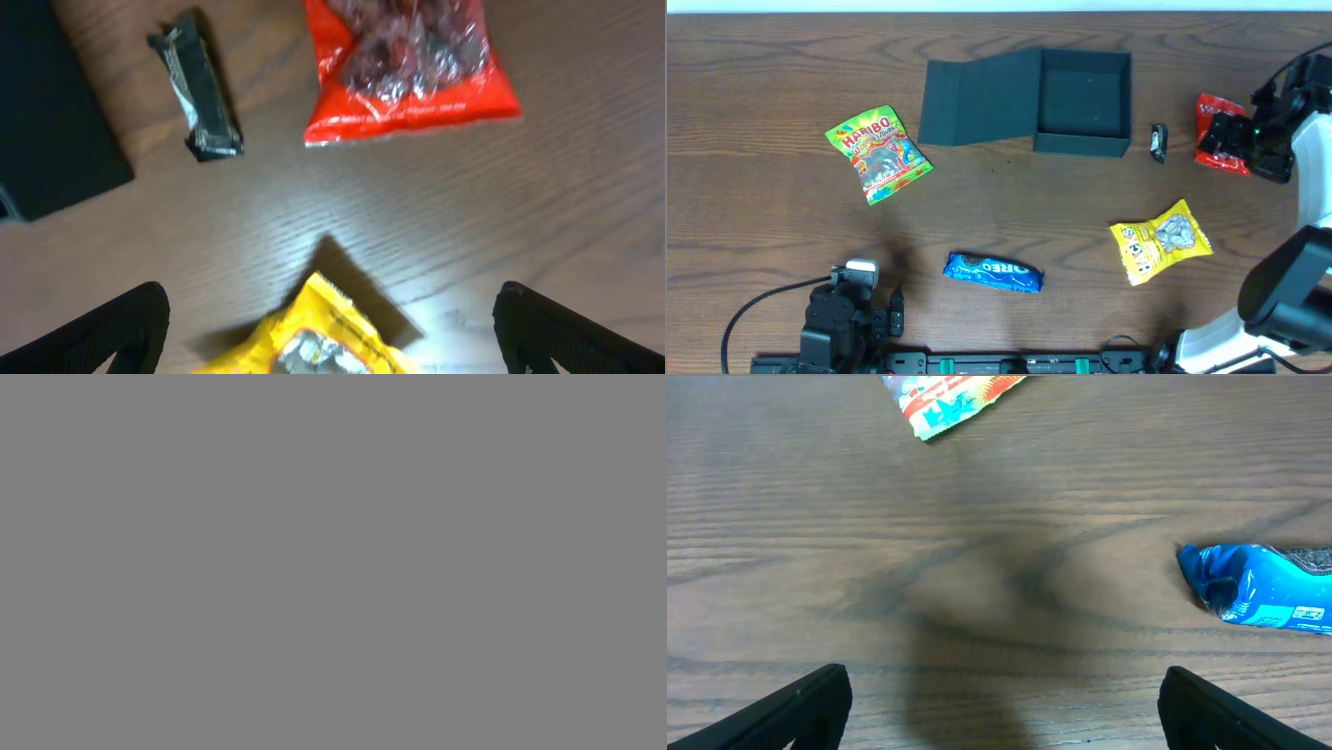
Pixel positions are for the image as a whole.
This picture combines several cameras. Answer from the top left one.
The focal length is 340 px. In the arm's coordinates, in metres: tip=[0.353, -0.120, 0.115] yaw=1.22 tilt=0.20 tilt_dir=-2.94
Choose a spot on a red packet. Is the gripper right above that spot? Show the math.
Red packet: at (409, 68)
Where the gripper would land: (351, 190)
Offset right in the picture ≈ 0.028 m
Offset up in the picture ≈ 0.071 m
Picture right, in the arm's axes = (cos(yaw), sin(yaw)) = (cos(1.22), sin(1.22)) = (0.344, 0.939)
Picture up, in the arm's axes = (-sin(yaw), cos(yaw)) = (-0.939, 0.344)
Move = offset right × picture right + offset up × picture up = 0.028 × (0.344, 0.939) + 0.071 × (-0.939, 0.344) = (-0.057, 0.051) m
Target = tip + move = (0.353, -0.120) + (-0.057, 0.051) = (0.296, -0.069) m
Distance to move = √((-0.057)² + 0.051²) = 0.076 m
Lined up (within 0.02 m)? 0.076 ≥ 0.02, so no
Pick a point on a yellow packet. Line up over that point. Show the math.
Yellow packet: at (310, 343)
Where the gripper would land: (351, 190)
Offset right in the picture ≈ -0.023 m
Offset up in the picture ≈ -0.099 m
Picture right, in the arm's axes = (cos(yaw), sin(yaw)) = (cos(1.22), sin(1.22)) = (0.344, 0.939)
Picture up, in the arm's axes = (-sin(yaw), cos(yaw)) = (-0.939, 0.344)
Move = offset right × picture right + offset up × picture up = -0.023 × (0.344, 0.939) + (-0.099) × (-0.939, 0.344) = (0.085, -0.056) m
Target = tip + move = (0.353, -0.120) + (0.085, -0.056) = (0.438, -0.176) m
Distance to move = √(0.085² + (-0.056)²) = 0.102 m
Lined up before moving (within 0.02 m)? 0.102 ≥ 0.02, so no
